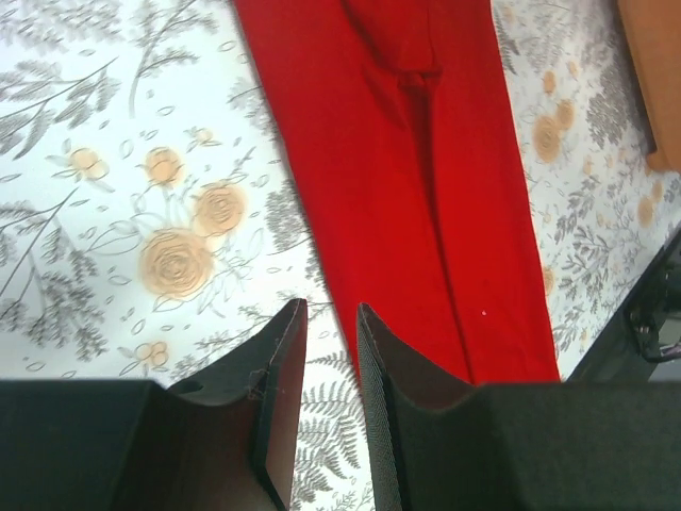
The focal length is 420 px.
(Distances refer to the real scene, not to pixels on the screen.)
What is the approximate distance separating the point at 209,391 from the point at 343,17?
278mm

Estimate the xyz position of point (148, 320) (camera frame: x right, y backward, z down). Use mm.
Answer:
(-103, -232, 34)

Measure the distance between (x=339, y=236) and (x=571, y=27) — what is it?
0.35m

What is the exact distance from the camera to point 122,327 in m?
0.23

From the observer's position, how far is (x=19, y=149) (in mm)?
199

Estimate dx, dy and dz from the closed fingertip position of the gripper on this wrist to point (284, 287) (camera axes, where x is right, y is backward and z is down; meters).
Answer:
(-0.030, -0.124, 0.001)

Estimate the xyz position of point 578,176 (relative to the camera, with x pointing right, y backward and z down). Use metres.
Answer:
(0.262, -0.440, -0.088)

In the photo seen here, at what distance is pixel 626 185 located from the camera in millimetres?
493

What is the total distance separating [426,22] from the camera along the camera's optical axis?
31.3 cm

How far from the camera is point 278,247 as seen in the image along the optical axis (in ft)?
0.89

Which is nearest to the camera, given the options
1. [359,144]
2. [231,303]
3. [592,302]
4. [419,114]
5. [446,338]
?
[231,303]

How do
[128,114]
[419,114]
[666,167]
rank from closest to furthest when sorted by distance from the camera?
[128,114] < [419,114] < [666,167]

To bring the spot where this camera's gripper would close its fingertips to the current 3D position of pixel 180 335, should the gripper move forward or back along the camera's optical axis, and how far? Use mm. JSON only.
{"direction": "forward", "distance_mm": 92}

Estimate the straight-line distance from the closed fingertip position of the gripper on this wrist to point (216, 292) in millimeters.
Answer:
122

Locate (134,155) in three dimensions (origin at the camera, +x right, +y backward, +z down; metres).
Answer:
(-0.107, -0.225, -0.056)

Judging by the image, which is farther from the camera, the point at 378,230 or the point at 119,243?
the point at 378,230

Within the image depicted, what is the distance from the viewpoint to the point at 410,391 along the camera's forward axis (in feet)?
0.24

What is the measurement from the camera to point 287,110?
10.43 inches

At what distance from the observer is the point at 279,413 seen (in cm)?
7.4

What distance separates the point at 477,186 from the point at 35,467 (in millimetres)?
355

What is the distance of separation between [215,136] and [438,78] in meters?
0.18

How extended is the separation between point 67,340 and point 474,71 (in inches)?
13.46

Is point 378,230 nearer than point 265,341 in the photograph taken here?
No

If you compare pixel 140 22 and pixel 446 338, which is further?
pixel 446 338

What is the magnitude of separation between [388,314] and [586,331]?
289mm

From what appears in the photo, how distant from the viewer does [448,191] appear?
33.2 cm

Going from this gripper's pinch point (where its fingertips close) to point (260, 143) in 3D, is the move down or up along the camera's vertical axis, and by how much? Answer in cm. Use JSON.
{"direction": "up", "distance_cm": 9.0}
